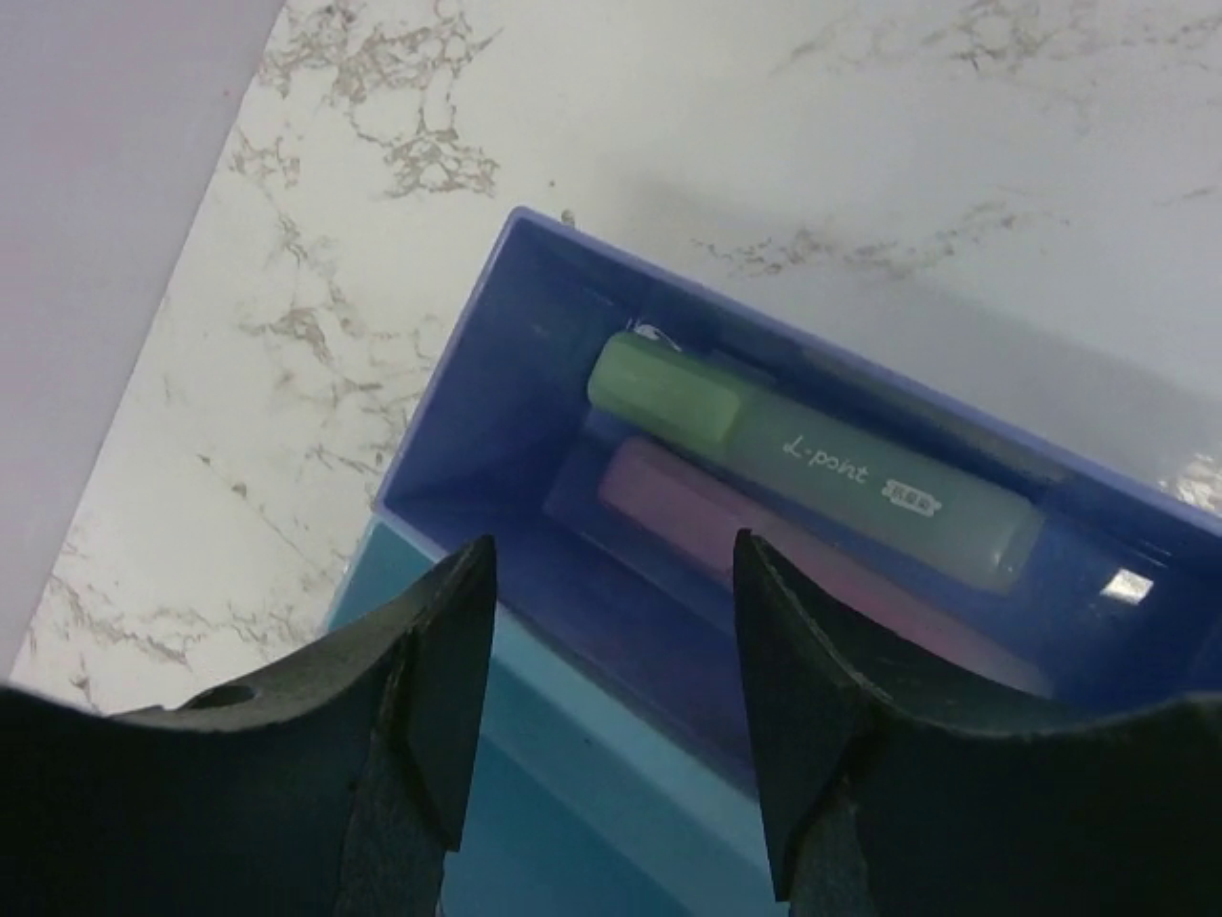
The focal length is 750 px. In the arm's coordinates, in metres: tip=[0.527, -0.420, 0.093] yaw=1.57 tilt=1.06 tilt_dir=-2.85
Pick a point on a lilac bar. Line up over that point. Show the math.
Lilac bar: pixel (676, 501)
Going straight down, the gripper lands at: (698, 551)
Gap right in the image ~ -0.006 m
Gap up in the image ~ 0.013 m
Image right, in the arm's axes = (cos(yaw), sin(yaw)) = (cos(1.57), sin(1.57)) = (0.001, 1.000)
Image up, in the arm's axes = (-sin(yaw), cos(yaw)) = (-1.000, 0.001)
Move = gap right * image right + gap up * image up = -0.006 * (0.001, 1.000) + 0.013 * (-1.000, 0.001) = (-0.013, -0.006) m
New position = tip + move = (0.527, -0.420) + (-0.013, -0.006) = (0.514, -0.426) m
Length of the move = sqrt((-0.013)**2 + (-0.006)**2) = 0.014 m
Lined up before the move (within 0.02 m)? 0.014 < 0.02, so yes
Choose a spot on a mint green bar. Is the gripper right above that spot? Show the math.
Mint green bar: pixel (961, 524)
Going straight down, the gripper lands at: (698, 551)
Gap right in the image ~ 0.061 m
Gap up in the image ~ 0.007 m
Image right, in the arm's axes = (cos(yaw), sin(yaw)) = (cos(1.57), sin(1.57)) = (0.001, 1.000)
Image up, in the arm's axes = (-sin(yaw), cos(yaw)) = (-1.000, 0.001)
Move = gap right * image right + gap up * image up = 0.061 * (0.001, 1.000) + 0.007 * (-1.000, 0.001) = (-0.007, 0.061) m
New position = tip + move = (0.527, -0.420) + (-0.007, 0.061) = (0.520, -0.359) m
Length of the move = sqrt((-0.007)**2 + 0.061**2) = 0.061 m
Lined up (within 0.02 m)? 0.061 >= 0.02, so no
